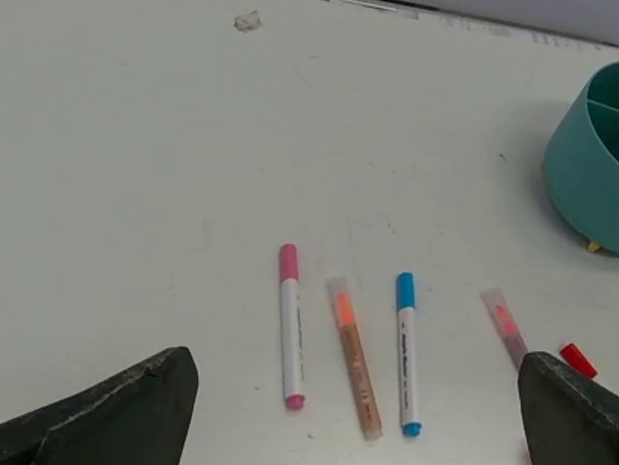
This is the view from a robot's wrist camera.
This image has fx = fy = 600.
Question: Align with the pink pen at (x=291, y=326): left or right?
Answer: left

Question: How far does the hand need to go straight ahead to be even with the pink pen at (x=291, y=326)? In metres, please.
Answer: 0.165

